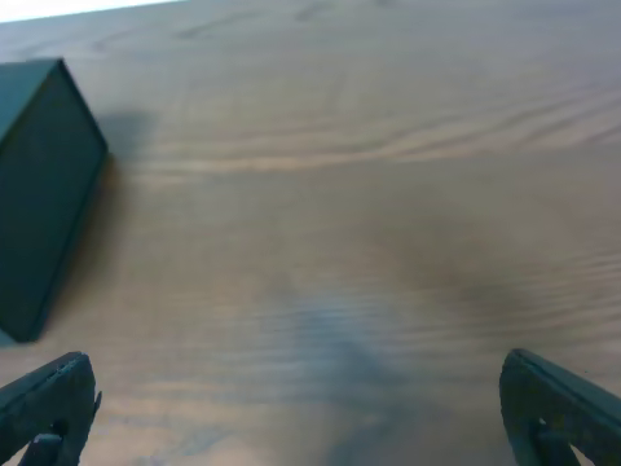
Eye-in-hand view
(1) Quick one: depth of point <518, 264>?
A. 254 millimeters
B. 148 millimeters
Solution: A
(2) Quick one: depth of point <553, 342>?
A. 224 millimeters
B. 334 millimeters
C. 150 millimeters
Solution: A
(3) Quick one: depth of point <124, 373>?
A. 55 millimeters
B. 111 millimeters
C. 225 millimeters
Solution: C
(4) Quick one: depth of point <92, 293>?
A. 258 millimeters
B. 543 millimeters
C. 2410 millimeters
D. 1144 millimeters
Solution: A
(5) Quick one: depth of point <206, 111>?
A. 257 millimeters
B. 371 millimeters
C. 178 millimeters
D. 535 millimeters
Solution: B
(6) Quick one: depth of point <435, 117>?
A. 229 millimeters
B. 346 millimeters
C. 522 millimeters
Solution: B
